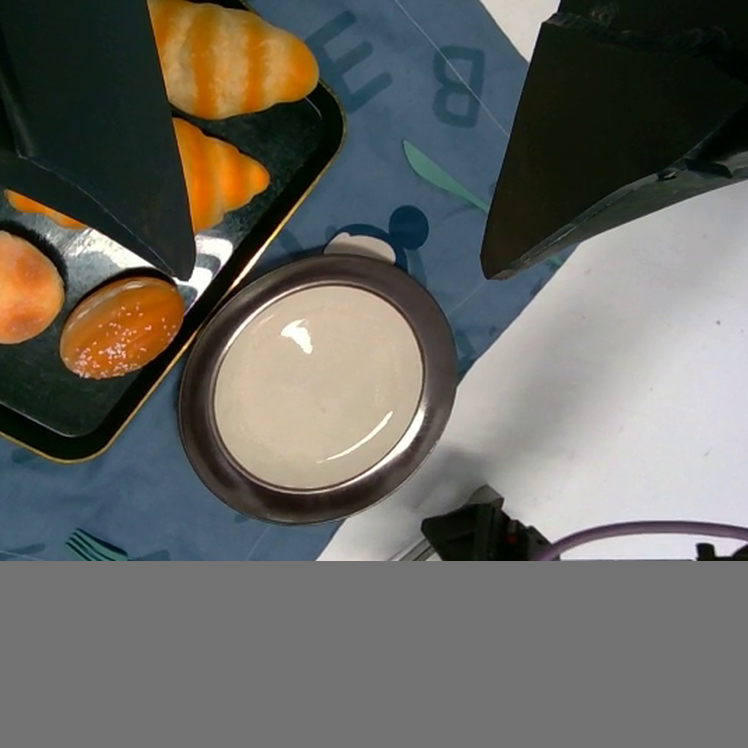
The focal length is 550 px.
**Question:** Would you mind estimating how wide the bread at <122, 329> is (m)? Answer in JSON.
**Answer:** {"estimate_m": 0.06}

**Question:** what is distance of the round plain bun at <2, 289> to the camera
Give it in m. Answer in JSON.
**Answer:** {"estimate_m": 0.32}

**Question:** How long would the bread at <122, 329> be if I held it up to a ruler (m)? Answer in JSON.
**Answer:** {"estimate_m": 0.08}

